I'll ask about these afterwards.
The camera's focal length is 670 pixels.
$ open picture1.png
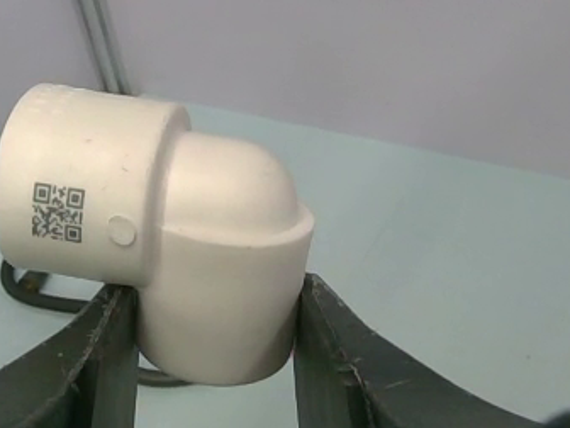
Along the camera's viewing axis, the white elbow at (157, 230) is 11.6 cm out.
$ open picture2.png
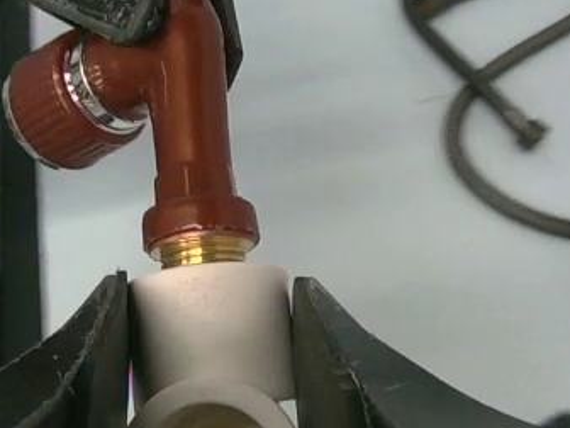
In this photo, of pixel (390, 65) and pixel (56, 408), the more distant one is pixel (390, 65).
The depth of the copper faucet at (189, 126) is 15.4 cm.
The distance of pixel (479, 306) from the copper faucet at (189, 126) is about 33.0 cm.
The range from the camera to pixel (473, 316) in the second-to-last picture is 55.6 cm.
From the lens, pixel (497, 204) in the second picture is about 47.3 cm away.
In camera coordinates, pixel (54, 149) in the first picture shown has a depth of 11.2 cm.
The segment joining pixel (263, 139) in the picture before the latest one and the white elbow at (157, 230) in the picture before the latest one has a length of 68.9 cm.
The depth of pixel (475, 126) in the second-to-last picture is 69.2 cm.
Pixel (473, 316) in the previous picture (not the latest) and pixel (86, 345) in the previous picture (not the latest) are 49.7 cm apart.
